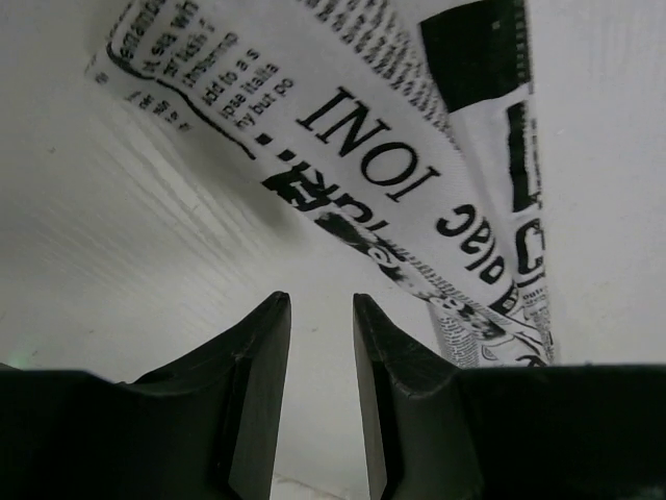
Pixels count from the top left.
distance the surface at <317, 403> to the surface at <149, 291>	14.7 cm
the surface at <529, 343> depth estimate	24.4 cm
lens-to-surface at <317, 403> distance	26.9 cm
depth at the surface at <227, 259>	16.5 cm
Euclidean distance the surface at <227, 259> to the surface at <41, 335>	8.5 cm
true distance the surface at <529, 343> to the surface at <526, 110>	15.0 cm
